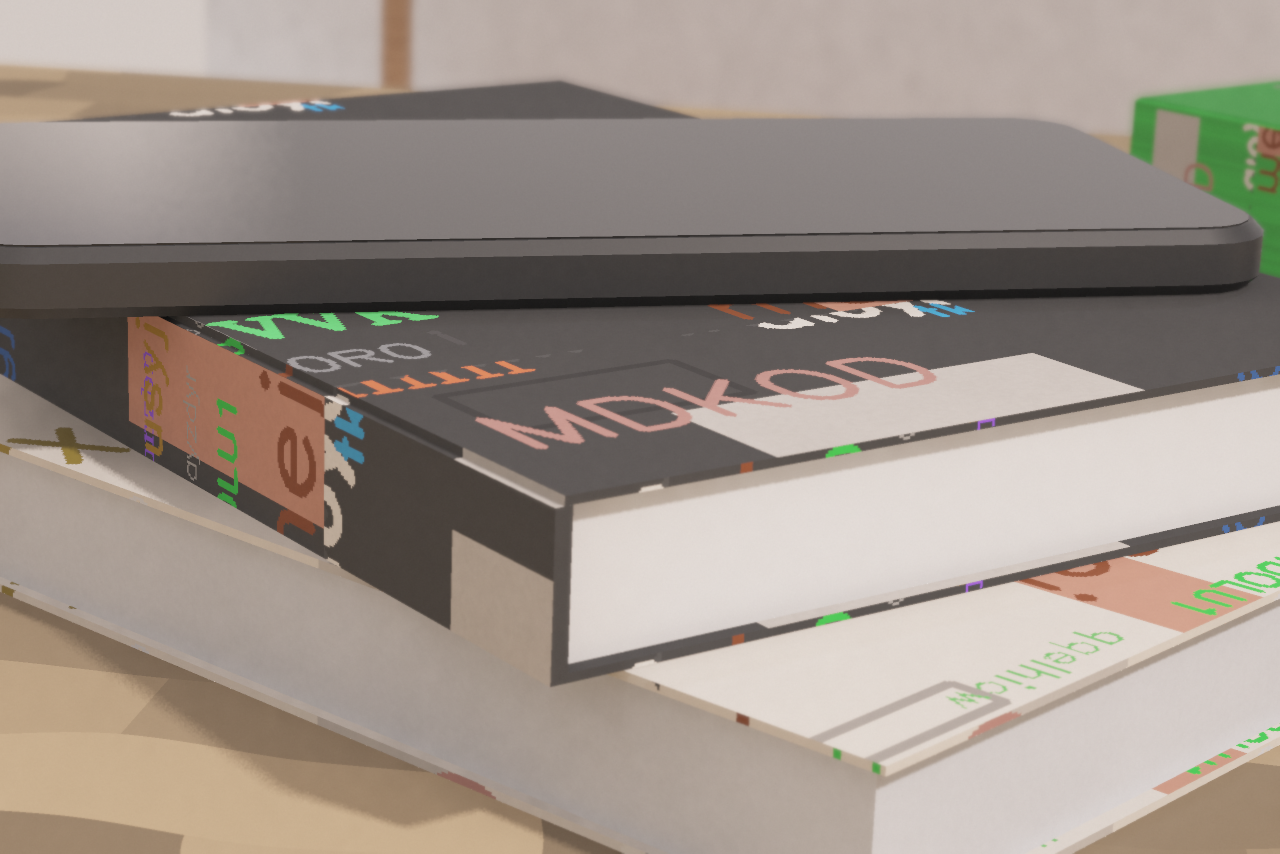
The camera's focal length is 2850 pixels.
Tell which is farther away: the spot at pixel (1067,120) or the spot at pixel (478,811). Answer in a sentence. That would be the spot at pixel (1067,120).
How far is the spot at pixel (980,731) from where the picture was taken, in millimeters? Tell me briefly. 260 millimeters or so.
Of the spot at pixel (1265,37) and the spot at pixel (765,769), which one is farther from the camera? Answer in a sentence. The spot at pixel (1265,37) is the more distant one.
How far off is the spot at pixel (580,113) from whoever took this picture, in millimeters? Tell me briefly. 449 millimeters, roughly.
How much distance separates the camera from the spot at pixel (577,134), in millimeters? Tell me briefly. 387 millimeters.
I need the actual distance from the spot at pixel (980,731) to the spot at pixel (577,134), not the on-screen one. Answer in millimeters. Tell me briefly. Roughly 148 millimeters in a straight line.
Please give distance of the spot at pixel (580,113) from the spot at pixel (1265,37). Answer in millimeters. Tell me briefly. Somewhere around 3696 millimeters.
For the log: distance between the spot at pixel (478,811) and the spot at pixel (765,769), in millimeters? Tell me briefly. About 35 millimeters apart.
